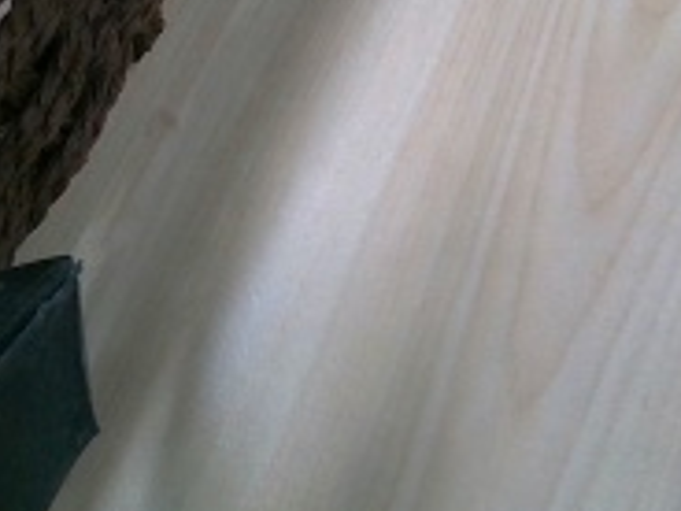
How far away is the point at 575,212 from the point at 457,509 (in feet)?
0.191

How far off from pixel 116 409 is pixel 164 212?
0.035 metres

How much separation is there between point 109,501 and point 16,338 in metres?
0.063

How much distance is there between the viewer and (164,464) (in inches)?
5.24

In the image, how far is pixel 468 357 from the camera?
14.2 cm

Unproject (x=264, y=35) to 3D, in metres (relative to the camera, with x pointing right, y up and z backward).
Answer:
(-0.014, 0.042, -0.153)

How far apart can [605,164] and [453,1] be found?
0.144ft

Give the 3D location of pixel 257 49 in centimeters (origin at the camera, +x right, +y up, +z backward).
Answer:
(-1.6, 3.9, -15.2)

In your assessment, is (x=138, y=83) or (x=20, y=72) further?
(x=138, y=83)

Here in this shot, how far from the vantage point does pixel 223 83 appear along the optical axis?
0.150 m

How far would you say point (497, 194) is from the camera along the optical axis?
150 millimetres

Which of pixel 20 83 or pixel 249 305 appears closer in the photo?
pixel 20 83

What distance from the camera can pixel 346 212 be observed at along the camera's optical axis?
14.6cm

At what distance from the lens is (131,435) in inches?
5.27

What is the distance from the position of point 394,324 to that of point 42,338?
0.072 metres

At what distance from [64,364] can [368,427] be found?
0.207 feet

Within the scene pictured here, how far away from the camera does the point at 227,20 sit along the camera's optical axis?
0.503 ft

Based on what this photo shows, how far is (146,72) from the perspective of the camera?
0.489 feet

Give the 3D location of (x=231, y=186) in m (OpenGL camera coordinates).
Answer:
(-0.020, 0.012, -0.145)

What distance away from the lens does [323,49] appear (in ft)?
0.503
